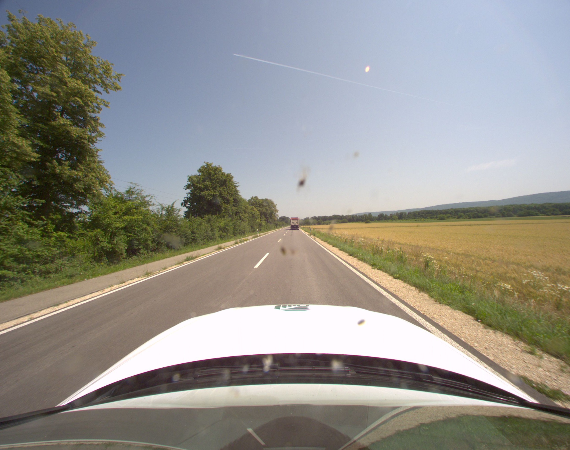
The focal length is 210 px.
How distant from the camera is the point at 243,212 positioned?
45.2 metres

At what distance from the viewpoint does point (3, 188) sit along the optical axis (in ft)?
27.6

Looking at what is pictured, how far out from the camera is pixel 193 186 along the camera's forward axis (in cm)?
3210

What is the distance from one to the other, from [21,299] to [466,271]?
43.1ft

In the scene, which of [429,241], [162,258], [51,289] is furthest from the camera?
[429,241]

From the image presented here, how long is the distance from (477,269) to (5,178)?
18834 mm

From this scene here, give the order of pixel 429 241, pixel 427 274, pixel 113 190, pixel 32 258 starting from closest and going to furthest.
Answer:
pixel 427 274 → pixel 32 258 → pixel 113 190 → pixel 429 241

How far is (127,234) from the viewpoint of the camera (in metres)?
12.3

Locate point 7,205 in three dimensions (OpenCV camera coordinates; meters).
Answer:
(-11.41, -0.72, 8.66)

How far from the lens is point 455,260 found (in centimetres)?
853

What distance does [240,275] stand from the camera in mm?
6634

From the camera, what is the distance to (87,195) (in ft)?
38.6

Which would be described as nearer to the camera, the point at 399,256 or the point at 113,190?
the point at 399,256

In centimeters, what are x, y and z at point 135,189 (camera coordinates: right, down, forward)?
(-1085, -237, 1508)

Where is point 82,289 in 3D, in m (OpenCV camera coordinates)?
(-6.74, 2.10, 6.96)

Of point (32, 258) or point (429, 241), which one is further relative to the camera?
point (429, 241)

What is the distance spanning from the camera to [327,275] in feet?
20.8

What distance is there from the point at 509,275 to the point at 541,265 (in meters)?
1.91

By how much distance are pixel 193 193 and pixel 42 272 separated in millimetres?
24383

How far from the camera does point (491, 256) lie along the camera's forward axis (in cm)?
861

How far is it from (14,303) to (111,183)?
11347 mm

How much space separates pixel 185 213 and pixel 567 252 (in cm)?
3912

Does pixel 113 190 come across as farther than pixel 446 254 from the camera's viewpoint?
Yes
